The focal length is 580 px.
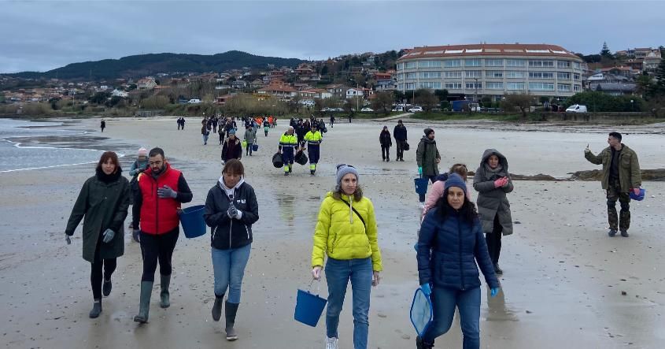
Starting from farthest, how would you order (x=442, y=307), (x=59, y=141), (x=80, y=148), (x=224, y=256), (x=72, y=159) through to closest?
(x=59, y=141) > (x=80, y=148) > (x=72, y=159) > (x=224, y=256) > (x=442, y=307)

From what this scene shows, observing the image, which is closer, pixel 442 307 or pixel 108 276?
pixel 442 307

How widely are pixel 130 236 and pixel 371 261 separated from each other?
18.5ft

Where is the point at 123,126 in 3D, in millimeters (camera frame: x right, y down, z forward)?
(-25980, -5958, 72562)

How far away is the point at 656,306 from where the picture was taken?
5.97 m

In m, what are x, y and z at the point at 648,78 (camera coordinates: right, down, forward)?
(36.29, -11.01, 67.06)

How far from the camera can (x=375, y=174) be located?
17.7 meters

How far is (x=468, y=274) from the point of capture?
4359 millimetres

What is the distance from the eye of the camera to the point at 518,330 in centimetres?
542

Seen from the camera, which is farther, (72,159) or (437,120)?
(437,120)

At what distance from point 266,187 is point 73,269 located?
7721 millimetres

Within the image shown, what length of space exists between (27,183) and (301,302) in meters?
14.8

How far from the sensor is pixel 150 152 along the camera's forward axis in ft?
19.0

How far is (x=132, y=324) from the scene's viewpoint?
18.3 feet

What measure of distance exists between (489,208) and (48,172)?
57.2 ft

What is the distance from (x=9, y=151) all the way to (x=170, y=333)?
99.3 feet

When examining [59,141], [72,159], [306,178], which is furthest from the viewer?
[59,141]

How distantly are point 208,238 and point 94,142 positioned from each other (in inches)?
1358

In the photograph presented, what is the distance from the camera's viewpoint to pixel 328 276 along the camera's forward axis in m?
4.87

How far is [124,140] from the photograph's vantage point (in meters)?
42.2

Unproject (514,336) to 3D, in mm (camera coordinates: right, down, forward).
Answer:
(1646, 1460, 5293)

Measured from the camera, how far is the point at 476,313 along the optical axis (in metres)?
4.43
